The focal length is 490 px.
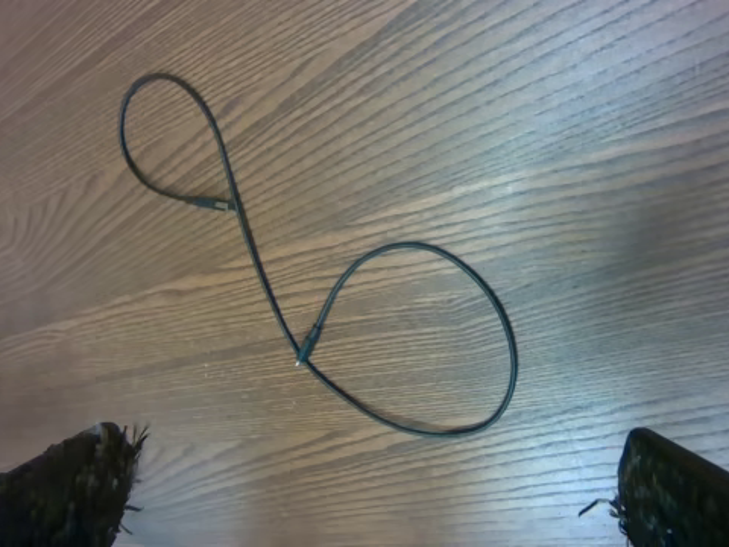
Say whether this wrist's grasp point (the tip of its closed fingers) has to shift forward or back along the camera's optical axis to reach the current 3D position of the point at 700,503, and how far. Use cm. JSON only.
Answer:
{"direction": "back", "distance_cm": 2.5}

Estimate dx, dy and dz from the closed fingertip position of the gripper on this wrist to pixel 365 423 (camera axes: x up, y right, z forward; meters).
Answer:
(-0.089, -0.002, 0.313)

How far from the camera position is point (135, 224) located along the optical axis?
46.6cm

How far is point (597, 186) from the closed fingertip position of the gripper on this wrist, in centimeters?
25.2

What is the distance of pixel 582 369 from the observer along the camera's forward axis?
0.32m

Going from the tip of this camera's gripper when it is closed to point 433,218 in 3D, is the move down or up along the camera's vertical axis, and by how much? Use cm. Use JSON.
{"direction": "up", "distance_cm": 7.3}

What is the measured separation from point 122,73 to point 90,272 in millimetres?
203

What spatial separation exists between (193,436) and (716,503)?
0.51 m

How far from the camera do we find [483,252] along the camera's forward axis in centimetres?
32.9

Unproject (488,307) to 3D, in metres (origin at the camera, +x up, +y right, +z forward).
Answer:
(-0.024, 0.086, 0.337)

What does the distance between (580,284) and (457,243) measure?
0.273 feet

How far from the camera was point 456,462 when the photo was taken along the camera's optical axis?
0.38 m

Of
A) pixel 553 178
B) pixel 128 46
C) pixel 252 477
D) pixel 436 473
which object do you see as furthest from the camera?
pixel 252 477

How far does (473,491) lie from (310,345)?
171 mm

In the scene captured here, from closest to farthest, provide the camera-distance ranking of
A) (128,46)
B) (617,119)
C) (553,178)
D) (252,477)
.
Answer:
(617,119) → (553,178) → (128,46) → (252,477)

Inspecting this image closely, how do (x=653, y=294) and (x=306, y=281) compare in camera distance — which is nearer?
(x=653, y=294)

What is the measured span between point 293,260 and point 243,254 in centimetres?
5.0

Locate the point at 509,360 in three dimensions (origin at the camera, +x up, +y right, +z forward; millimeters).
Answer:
(-61, 101, 340)

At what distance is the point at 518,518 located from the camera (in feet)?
1.20

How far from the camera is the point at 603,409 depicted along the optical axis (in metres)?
0.32

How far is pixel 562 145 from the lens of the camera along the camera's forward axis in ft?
0.96

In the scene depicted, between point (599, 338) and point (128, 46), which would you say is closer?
point (599, 338)

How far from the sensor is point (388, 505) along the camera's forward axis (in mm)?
418

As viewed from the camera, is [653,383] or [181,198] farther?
[181,198]

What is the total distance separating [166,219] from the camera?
0.45m

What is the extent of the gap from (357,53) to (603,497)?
0.35 metres

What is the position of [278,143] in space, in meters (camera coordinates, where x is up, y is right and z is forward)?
(0.099, -0.065, 0.378)
